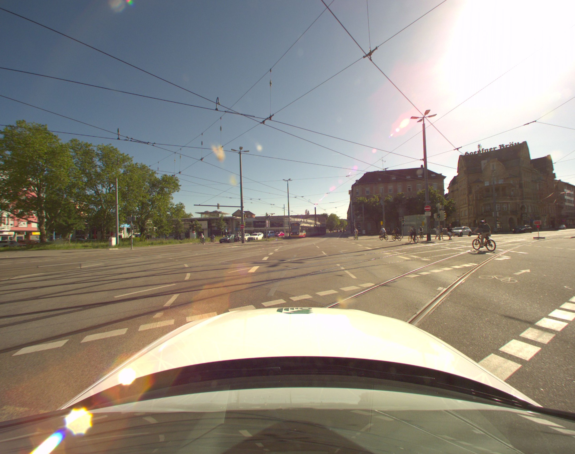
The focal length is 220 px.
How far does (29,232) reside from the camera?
50.3 meters

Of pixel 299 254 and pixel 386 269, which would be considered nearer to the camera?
pixel 386 269

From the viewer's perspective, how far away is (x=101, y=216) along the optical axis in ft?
143

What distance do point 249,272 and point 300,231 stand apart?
127 feet

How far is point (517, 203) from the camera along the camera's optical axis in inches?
2298

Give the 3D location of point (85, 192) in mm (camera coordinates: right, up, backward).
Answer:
(-35378, 5638, -37024)

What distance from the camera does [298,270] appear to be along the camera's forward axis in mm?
8096

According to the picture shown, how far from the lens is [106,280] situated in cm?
729

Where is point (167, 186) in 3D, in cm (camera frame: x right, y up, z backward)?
(-3012, 954, -5236)

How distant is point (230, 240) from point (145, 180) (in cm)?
3324

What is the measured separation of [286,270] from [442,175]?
69.6 meters

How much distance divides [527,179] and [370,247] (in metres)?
83.0

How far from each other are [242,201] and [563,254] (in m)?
29.8

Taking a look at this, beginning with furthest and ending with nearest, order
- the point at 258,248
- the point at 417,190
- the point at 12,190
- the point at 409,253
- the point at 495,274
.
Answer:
the point at 417,190 > the point at 12,190 > the point at 258,248 > the point at 409,253 > the point at 495,274

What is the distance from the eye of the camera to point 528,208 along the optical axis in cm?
6534

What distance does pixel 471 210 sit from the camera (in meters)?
71.1

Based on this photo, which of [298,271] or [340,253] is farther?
[340,253]

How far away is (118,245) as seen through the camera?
31.1 meters

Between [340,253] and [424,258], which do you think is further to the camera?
[340,253]

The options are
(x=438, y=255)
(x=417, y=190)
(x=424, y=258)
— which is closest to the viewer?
(x=424, y=258)

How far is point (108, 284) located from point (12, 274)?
23.6 ft

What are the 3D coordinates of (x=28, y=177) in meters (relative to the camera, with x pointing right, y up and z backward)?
(-40.33, 7.36, -32.96)

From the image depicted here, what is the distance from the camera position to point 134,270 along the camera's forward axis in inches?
366
